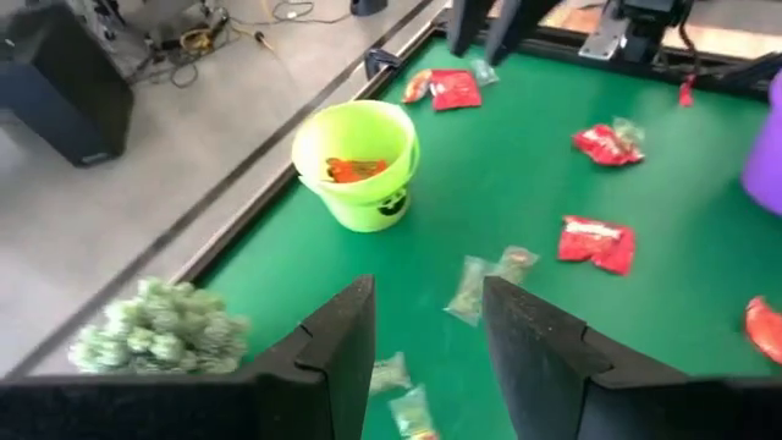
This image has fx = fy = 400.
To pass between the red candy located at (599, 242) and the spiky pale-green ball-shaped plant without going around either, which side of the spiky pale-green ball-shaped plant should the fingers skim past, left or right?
right

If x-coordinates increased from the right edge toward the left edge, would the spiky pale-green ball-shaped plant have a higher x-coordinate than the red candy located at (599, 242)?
yes

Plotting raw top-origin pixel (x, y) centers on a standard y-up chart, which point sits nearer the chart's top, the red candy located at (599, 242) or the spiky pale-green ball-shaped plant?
the spiky pale-green ball-shaped plant

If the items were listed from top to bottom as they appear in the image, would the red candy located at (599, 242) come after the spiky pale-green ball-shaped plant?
no

